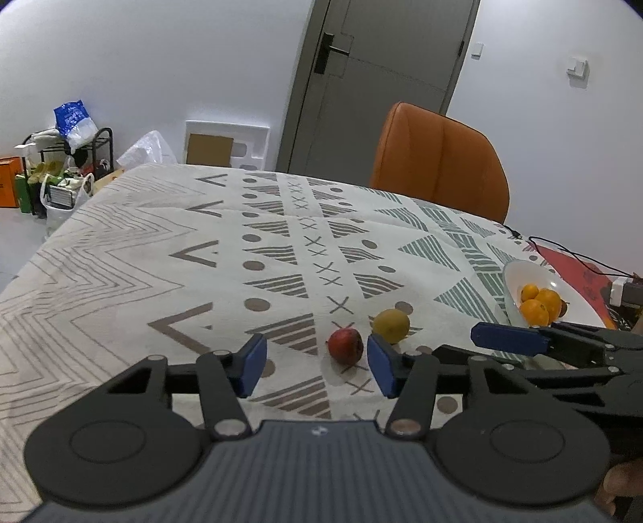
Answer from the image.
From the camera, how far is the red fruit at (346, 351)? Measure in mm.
186mm.
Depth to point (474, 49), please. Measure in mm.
1168mm.
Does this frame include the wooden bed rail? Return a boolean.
False
